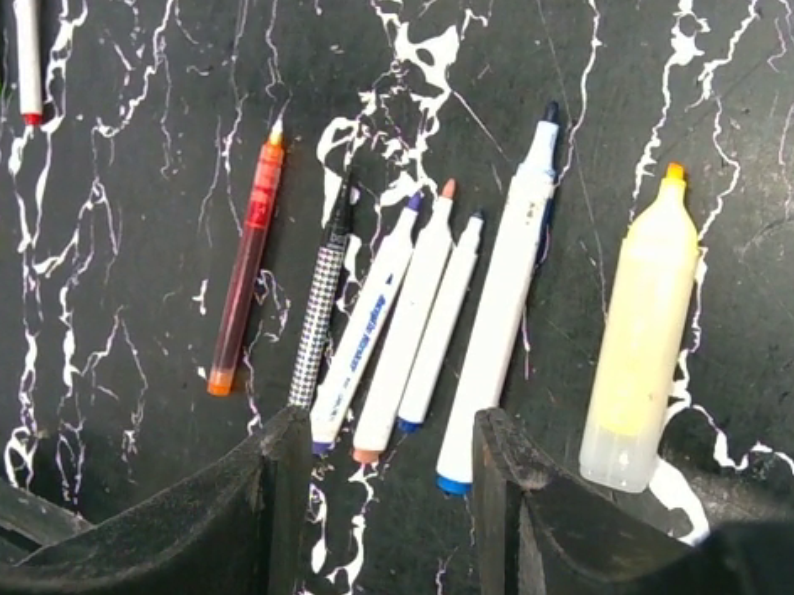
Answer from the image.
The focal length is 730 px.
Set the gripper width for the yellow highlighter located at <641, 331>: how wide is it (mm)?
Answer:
24 mm.
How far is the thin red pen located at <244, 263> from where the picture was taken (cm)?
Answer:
31.0 cm.
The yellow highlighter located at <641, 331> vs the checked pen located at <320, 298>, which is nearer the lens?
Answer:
The yellow highlighter.
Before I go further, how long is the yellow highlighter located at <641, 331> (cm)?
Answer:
10.4 cm.
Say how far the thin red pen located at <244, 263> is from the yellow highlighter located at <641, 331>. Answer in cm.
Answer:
16.9 cm.
